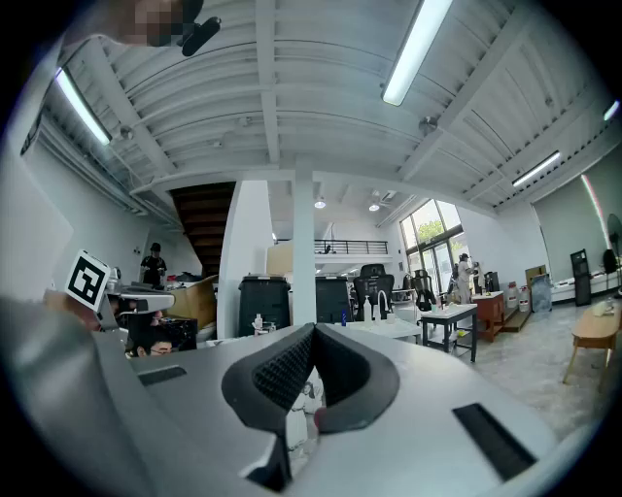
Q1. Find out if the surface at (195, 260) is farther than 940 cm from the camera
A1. No.

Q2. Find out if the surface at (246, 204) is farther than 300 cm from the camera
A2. No.

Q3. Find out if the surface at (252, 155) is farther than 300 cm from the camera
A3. No.

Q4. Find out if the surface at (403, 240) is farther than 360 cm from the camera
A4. Yes.

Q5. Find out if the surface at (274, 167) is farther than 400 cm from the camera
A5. No.

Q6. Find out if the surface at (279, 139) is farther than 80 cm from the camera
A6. Yes.

